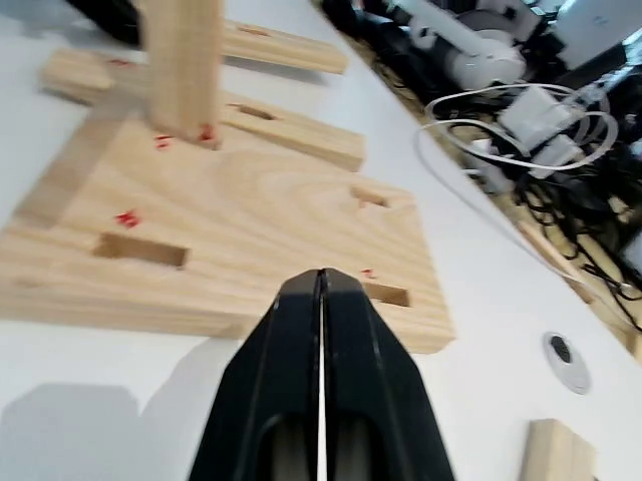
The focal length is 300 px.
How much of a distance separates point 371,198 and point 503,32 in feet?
1.63

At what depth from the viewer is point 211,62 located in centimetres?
15.9

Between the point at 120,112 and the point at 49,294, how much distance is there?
11.4 centimetres

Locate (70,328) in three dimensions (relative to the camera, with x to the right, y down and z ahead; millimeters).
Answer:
(-109, 31, 133)

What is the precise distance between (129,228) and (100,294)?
1.29 inches

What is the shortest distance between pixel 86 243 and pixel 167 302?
0.04 m

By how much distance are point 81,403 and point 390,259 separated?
18.0cm

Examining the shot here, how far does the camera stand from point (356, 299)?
0.08 metres

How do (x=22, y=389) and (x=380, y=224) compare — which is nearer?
(x=22, y=389)

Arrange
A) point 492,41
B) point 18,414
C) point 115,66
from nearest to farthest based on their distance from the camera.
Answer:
point 18,414 → point 115,66 → point 492,41

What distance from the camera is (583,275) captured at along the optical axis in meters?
0.42

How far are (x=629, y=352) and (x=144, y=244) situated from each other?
503mm

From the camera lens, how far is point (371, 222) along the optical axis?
22.6 centimetres

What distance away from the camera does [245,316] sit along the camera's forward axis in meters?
0.15

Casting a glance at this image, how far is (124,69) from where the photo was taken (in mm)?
199

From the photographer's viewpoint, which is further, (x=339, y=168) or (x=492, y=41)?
(x=492, y=41)

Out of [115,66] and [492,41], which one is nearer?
[115,66]

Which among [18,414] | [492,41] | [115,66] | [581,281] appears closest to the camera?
[18,414]

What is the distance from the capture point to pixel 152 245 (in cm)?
14.4

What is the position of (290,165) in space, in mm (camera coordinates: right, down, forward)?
(-22, -66, 220)

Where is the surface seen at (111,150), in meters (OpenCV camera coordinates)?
(-0.108, -0.056, 0.159)

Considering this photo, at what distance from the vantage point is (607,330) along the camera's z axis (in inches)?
13.65

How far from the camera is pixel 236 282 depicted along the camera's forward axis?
5.94 inches
